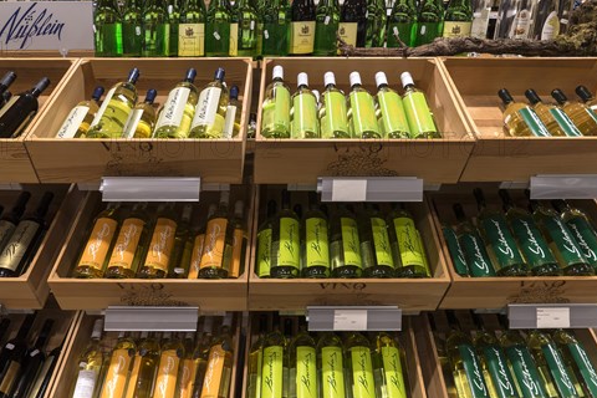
How long would the wooden crate at column 138, row 151 be if I held it up to a ruler in m?
0.50 m

How far does the wooden crate at column 138, row 151 lie from the point of view of this shot in m?
1.37 m

Find the distance between the wine bottle at column 4, row 373 and the camera. Give it in m.
1.65 m

